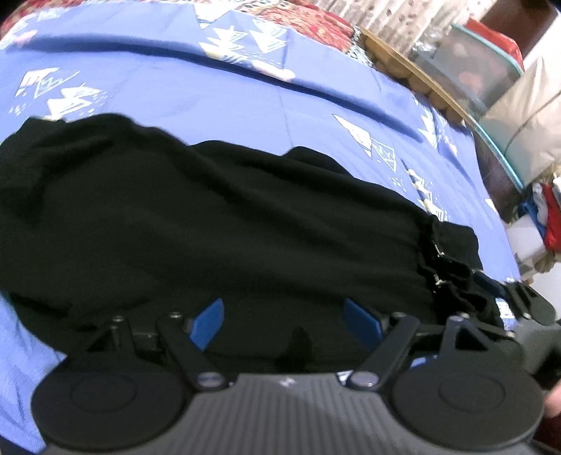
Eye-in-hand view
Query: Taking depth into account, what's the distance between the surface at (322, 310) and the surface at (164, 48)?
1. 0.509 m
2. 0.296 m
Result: 1.
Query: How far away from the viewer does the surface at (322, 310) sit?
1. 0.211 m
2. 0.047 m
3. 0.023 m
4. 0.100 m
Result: 1.
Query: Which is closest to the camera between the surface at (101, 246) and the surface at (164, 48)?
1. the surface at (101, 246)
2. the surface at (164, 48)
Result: 1.
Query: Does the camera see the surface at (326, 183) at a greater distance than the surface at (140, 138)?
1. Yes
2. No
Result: 1.
